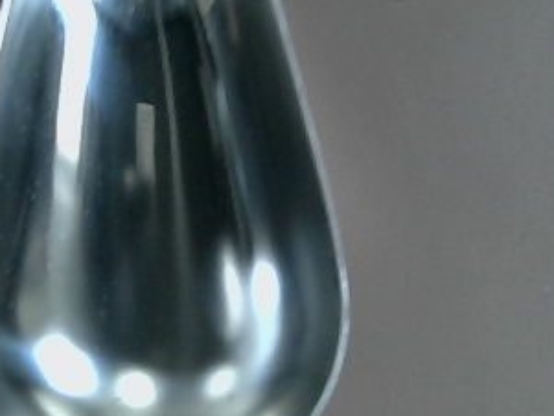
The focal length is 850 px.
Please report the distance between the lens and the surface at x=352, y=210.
It's about 0.256 meters away.

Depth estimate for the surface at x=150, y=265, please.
Somewhere near 0.241 meters.

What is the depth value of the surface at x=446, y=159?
0.259 meters, roughly.

